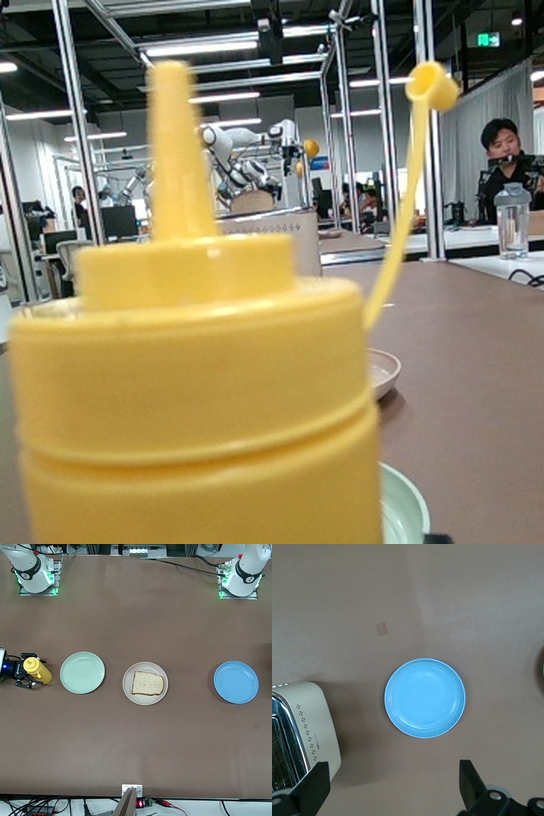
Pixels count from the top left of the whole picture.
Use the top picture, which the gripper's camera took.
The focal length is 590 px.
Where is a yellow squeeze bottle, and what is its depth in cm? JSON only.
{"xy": [202, 427], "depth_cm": 8.5}
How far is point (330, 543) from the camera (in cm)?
9.8
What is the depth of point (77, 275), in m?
0.092
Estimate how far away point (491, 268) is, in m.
1.420
